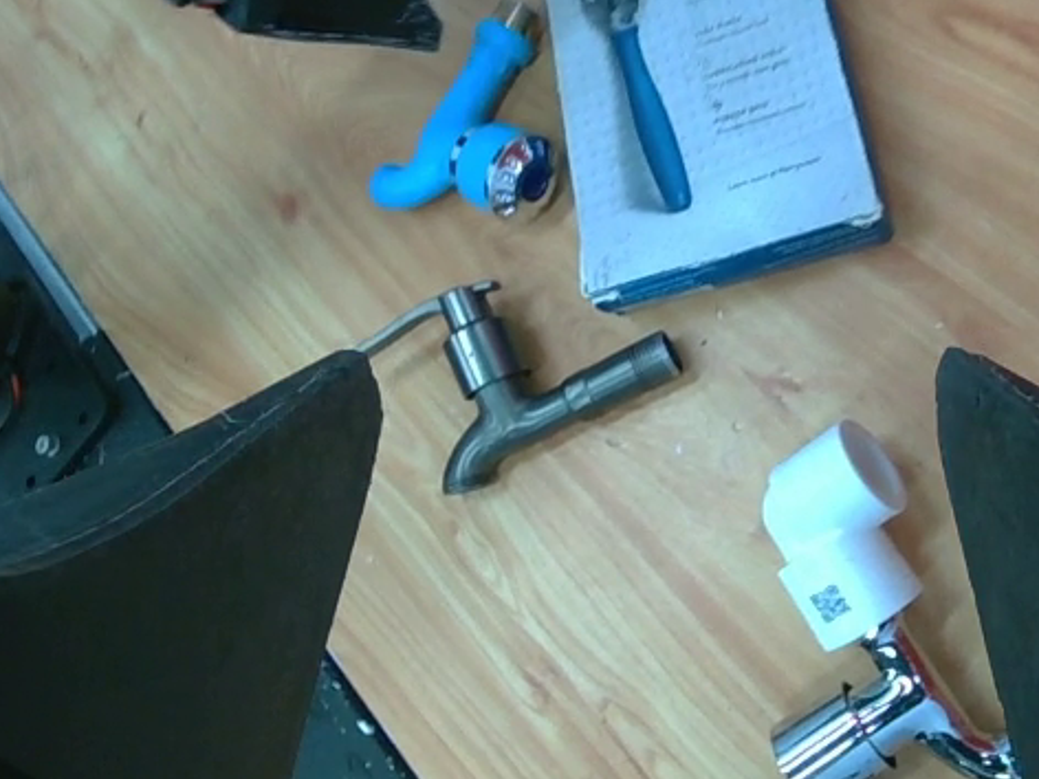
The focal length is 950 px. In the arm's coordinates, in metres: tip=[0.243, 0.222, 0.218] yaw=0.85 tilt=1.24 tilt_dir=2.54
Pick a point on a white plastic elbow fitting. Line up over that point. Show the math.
White plastic elbow fitting: at (835, 487)
Spot straight below the gripper: (842, 500)
Offset right in the picture ≈ 0.006 m
Offset up in the picture ≈ 0.000 m
Picture right, in the arm's axes = (cos(yaw), sin(yaw)) = (cos(0.85), sin(0.85)) = (0.660, 0.751)
Picture up, in the arm's axes = (-sin(yaw), cos(yaw)) = (-0.751, 0.660)
Move = offset right × picture right + offset up × picture up = 0.006 × (0.660, 0.751) + 0.000 × (-0.751, 0.660) = (0.004, 0.005) m
Target = tip + move = (0.243, 0.222) + (0.004, 0.005) = (0.247, 0.227) m
Distance to move = √(0.004² + 0.005²) = 0.006 m
Lined up already (within 0.02 m)? 0.006 < 0.02, so yes
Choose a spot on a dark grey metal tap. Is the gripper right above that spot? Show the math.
Dark grey metal tap: at (522, 417)
Spot straight below the gripper: (842, 500)
Offset right in the picture ≈ -0.118 m
Offset up in the picture ≈ 0.034 m
Picture right, in the arm's axes = (cos(yaw), sin(yaw)) = (cos(0.85), sin(0.85)) = (0.660, 0.751)
Picture up, in the arm's axes = (-sin(yaw), cos(yaw)) = (-0.751, 0.660)
Move = offset right × picture right + offset up × picture up = -0.118 × (0.660, 0.751) + 0.034 × (-0.751, 0.660) = (-0.103, -0.066) m
Target = tip + move = (0.243, 0.222) + (-0.103, -0.066) = (0.140, 0.156) m
Distance to move = √((-0.103)² + (-0.066)²) = 0.122 m
Lined up (within 0.02 m)? 0.122 ≥ 0.02, so no
